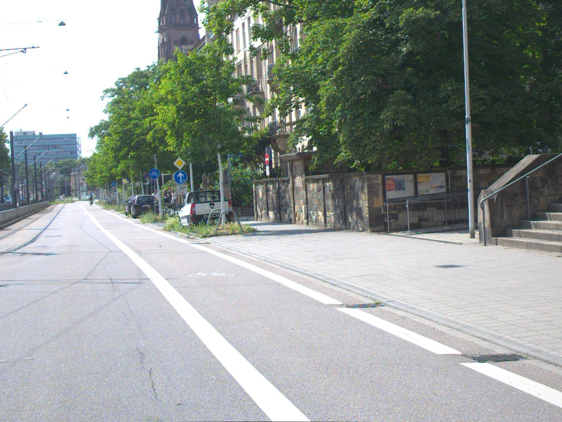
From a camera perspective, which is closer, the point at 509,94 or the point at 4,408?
the point at 4,408

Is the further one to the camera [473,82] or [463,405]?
[473,82]

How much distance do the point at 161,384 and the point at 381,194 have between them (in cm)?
2447

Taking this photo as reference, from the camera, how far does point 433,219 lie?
112 ft

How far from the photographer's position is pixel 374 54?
32822 mm

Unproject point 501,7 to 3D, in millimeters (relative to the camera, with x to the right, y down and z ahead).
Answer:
(6280, -5747, 34289)

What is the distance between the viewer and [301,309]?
1544cm

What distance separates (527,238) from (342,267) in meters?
4.52

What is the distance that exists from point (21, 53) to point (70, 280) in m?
17.0

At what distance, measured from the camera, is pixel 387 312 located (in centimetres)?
1511

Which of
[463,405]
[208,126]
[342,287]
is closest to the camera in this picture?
[463,405]

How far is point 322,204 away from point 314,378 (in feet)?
107

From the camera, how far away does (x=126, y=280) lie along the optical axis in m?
20.6

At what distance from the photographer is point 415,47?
1304 inches

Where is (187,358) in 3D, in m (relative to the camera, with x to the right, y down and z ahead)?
(-0.87, 1.37, 11.23)

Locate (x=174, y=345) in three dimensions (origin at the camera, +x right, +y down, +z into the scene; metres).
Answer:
(-1.08, 1.35, 12.17)

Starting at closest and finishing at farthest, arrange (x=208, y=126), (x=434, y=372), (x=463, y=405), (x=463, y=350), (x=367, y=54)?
1. (x=463, y=405)
2. (x=434, y=372)
3. (x=463, y=350)
4. (x=367, y=54)
5. (x=208, y=126)

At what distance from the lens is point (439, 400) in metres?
8.93

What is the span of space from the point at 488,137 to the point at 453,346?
2231cm

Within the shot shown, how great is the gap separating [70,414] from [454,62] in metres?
26.4

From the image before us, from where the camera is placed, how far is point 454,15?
32581 mm

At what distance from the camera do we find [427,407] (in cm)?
858

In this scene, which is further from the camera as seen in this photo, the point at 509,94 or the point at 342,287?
the point at 509,94
